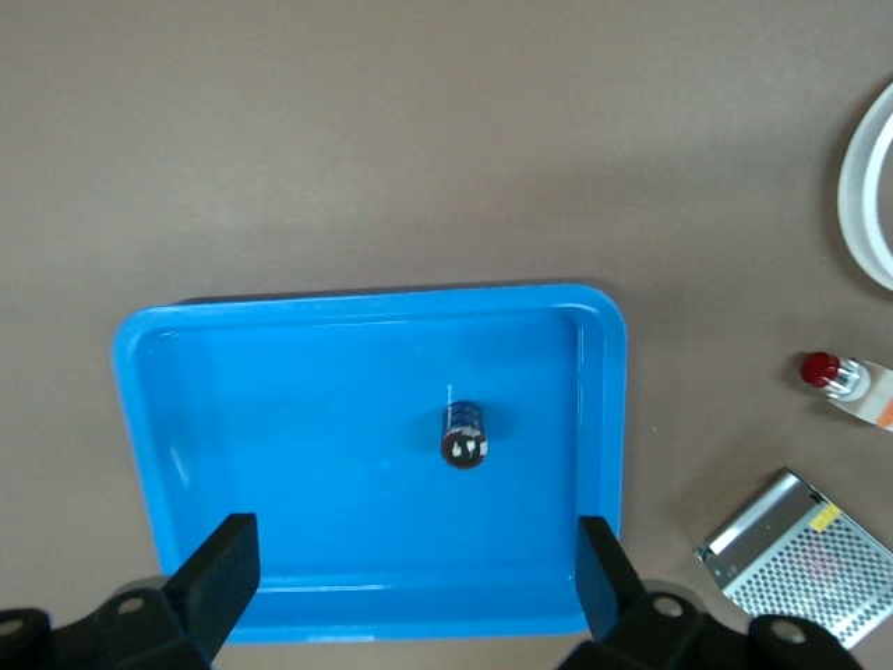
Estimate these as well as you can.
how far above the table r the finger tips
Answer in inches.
8.5 in
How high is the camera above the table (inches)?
14.2 in
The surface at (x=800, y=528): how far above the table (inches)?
1.3 in
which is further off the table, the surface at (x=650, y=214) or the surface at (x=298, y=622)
The surface at (x=298, y=622)
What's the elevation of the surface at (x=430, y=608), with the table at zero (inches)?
0.7 in
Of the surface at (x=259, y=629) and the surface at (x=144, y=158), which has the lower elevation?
The surface at (x=144, y=158)
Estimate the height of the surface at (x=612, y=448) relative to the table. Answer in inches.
1.0 in
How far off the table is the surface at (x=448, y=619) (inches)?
1.0 in
